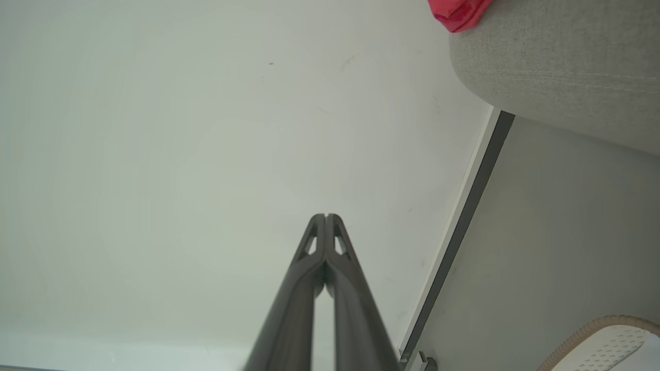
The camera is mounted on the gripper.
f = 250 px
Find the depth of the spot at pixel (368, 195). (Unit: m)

0.700 m

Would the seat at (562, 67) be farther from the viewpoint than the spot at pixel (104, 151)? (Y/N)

N

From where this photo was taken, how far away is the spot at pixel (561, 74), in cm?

18.1 cm

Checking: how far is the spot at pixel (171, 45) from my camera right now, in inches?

19.9 in

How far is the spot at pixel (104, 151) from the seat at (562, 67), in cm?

84.3 cm

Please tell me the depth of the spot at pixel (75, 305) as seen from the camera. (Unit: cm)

83.5 cm

